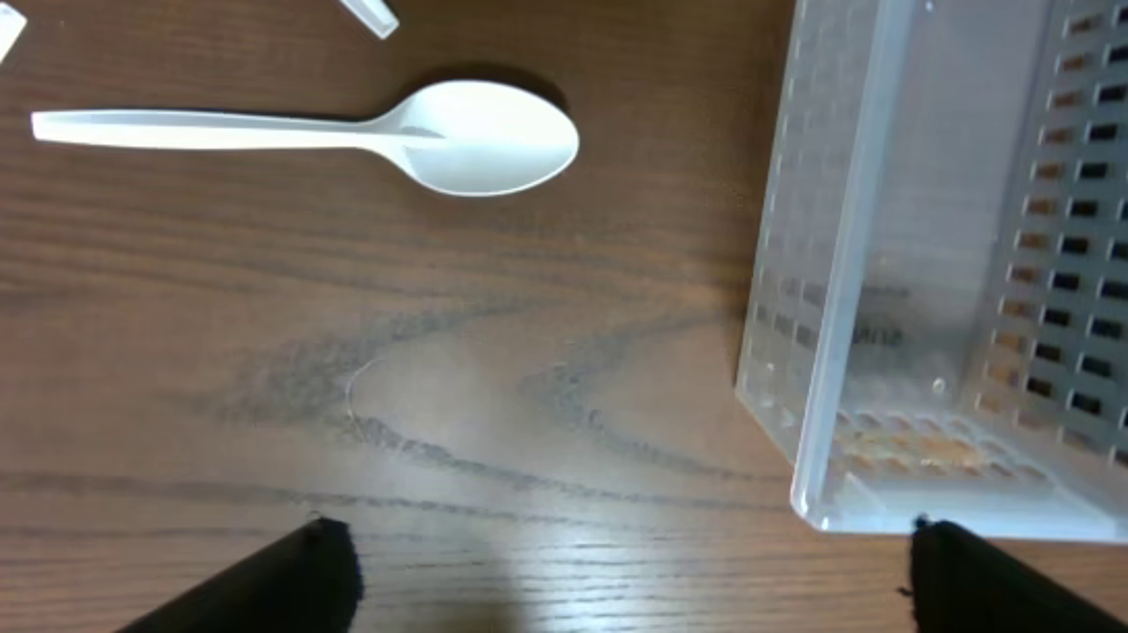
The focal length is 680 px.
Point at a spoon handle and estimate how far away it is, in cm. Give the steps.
Location: (127, 129)
Opposite edges: (33, 125), (366, 136)
Apparent span = sqrt((366 - 33)^2 + (136 - 125)^2) = 333 px
Real span: about 9.9 cm
Depth = focal length * real span / apparent span = 680 * 9.9 / 333 = 20.2 cm
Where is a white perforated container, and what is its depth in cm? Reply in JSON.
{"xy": [1027, 174], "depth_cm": 26.4}
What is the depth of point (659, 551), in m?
0.274
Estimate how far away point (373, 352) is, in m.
0.238
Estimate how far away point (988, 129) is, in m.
0.266
